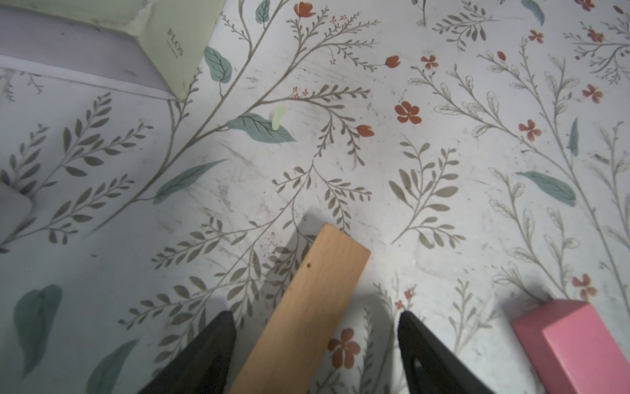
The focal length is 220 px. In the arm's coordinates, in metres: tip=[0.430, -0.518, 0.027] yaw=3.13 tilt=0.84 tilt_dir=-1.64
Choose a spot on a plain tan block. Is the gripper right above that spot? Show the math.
Plain tan block: pixel (306, 300)
Spot straight below the gripper: (314, 321)
Offset right in the image ≈ -0.003 m
Offset up in the image ≈ 0.008 m
Image right, in the arm's axes = (cos(yaw), sin(yaw)) = (cos(3.13), sin(3.13)) = (-1.000, 0.012)
Image up, in the arm's axes = (-sin(yaw), cos(yaw)) = (-0.012, -1.000)
Move = offset right × image right + offset up × image up = -0.003 × (-1.000, 0.012) + 0.008 × (-0.012, -1.000) = (0.003, -0.008) m
Target = tip + move = (0.430, -0.518) + (0.003, -0.008) = (0.433, -0.526) m
Length of the move = √(0.003² + (-0.008)²) = 0.009 m
Lined up (within 0.02 m)? 0.009 < 0.02, so yes
